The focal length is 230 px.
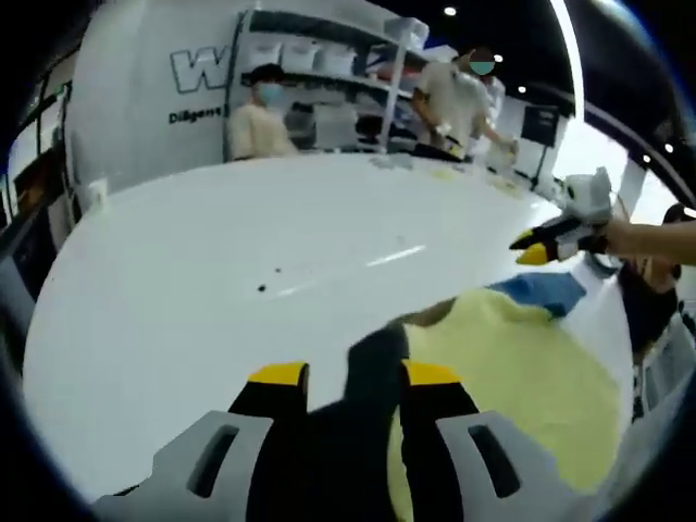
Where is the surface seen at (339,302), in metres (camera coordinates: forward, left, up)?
(0.249, 0.015, -0.046)

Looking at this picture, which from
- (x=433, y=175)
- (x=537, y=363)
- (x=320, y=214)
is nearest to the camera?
(x=537, y=363)

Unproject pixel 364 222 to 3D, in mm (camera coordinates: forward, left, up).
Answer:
(406, -20, 68)

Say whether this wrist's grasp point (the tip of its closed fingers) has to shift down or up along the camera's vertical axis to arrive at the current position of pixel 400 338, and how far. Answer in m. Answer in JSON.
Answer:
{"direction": "down", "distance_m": 0.027}

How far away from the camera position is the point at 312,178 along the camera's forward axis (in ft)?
1.843

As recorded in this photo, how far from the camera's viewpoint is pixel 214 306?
21.2 centimetres

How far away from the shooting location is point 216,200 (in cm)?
40.2

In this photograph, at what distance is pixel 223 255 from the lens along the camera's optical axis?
278mm

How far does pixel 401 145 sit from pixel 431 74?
1.215 meters

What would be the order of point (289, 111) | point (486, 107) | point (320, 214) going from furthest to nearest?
point (289, 111) → point (486, 107) → point (320, 214)

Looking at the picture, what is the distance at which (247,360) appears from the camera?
0.175 m

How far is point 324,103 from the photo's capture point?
2.177m

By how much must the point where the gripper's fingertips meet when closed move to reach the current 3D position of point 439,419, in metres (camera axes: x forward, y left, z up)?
(-0.064, -0.031, -0.002)

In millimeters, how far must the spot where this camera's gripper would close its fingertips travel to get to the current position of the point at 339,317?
110

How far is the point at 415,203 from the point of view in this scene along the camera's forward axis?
20.68 inches

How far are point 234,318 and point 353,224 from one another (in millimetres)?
253

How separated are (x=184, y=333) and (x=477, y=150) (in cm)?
492.0

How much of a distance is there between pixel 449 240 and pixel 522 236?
0.471 feet

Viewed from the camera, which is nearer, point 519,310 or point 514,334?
point 514,334

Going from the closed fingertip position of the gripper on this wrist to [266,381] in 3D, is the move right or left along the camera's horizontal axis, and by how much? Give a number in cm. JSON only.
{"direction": "left", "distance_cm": 3.3}

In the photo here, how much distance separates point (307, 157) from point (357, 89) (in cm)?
226.6

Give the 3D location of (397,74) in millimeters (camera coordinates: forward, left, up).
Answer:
(1703, -433, 1838)

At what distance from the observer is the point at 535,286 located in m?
0.301

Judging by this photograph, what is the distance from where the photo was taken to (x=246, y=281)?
0.819ft

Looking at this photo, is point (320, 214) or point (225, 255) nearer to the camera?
point (225, 255)

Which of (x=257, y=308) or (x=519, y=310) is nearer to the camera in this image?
(x=257, y=308)

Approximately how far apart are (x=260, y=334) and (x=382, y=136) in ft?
7.781
